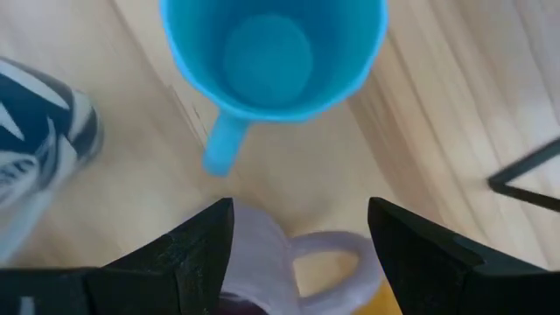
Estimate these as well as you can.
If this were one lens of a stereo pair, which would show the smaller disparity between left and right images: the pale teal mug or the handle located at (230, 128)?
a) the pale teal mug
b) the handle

a) the pale teal mug

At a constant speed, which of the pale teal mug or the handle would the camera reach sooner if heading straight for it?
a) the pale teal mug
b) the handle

b) the handle

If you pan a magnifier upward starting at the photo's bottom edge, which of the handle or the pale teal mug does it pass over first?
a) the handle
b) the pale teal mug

a) the handle

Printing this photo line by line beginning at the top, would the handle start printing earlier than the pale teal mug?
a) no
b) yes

a) no

